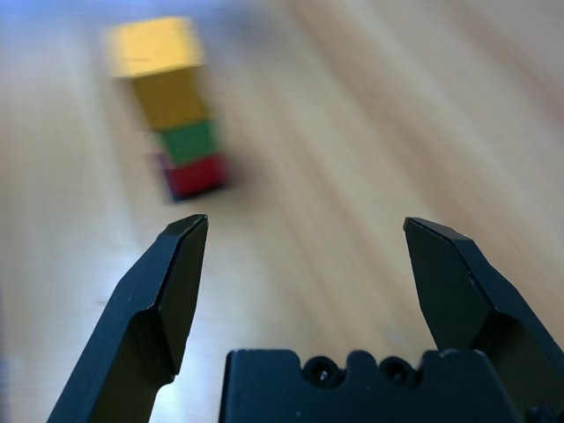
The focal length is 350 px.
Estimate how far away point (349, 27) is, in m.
0.38
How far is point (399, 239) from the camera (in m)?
0.26
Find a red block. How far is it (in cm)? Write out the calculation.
Pixel: (203, 175)
Edges: (167, 178), (223, 164)
Size in the image = sqrt((223 - 167)**2 + (178 - 164)**2) = 58 px
Actual size ~ 4.1 cm
Depth = focal length * actual size / size in the image = 350 * 4.1 / 58 = 24.7 cm
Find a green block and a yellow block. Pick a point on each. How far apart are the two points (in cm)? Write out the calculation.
Green block: pixel (189, 143), depth ~ 22.1 cm
Yellow block: pixel (157, 53), depth ~ 17.8 cm
Difference across the image ~ 3.8 cm
Depth difference = 22.1 - 17.8 = 4.3 cm
Distance = sqrt(difference across the image**2 + depth difference**2) = sqrt(3.8**2 + 4.3**2) = 5.7 cm
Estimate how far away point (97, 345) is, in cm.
7.0
